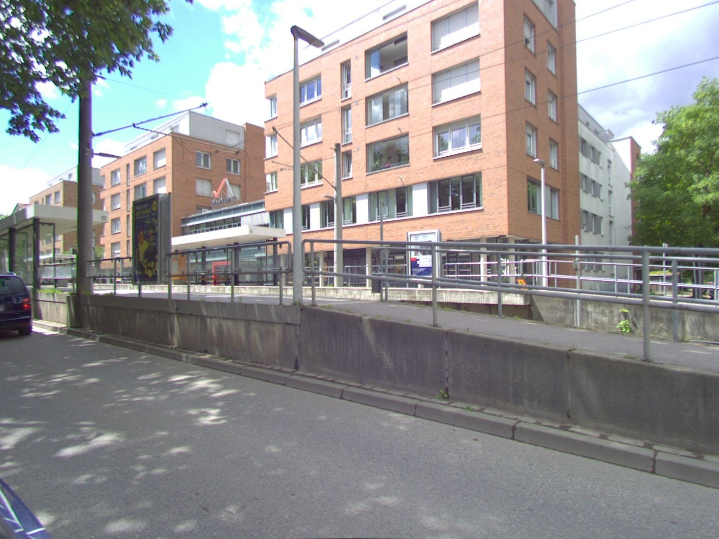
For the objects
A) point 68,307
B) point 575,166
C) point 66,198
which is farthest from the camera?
point 66,198

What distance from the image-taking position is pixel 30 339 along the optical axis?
10.9 m

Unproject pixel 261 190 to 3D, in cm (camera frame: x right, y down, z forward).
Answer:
(-1103, -871, 5056)

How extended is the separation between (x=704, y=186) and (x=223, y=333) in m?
28.5

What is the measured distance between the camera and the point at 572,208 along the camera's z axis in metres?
27.9

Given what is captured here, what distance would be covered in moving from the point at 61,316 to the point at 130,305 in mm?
4914

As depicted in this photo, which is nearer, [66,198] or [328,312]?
[328,312]

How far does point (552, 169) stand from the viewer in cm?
2610

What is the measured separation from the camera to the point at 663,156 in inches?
1127

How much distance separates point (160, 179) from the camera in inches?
1748

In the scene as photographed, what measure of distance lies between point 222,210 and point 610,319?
41.9m

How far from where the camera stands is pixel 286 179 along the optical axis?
31586 mm

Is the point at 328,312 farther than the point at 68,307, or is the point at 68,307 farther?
the point at 68,307

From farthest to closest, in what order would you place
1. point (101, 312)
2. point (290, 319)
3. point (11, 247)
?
1. point (11, 247)
2. point (101, 312)
3. point (290, 319)

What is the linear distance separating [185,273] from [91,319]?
4611 mm

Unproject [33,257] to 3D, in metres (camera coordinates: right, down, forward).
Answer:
(-11.52, -0.41, 15.71)

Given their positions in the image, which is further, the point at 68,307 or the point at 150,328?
the point at 68,307

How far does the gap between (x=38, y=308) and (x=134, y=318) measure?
277cm

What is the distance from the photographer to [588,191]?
118 feet

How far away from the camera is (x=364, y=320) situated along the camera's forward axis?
5382 mm

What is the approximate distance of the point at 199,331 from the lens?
7.88 metres

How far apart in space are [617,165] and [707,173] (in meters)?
15.8

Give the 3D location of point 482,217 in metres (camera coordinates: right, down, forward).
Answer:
(5.96, -2.46, 21.83)
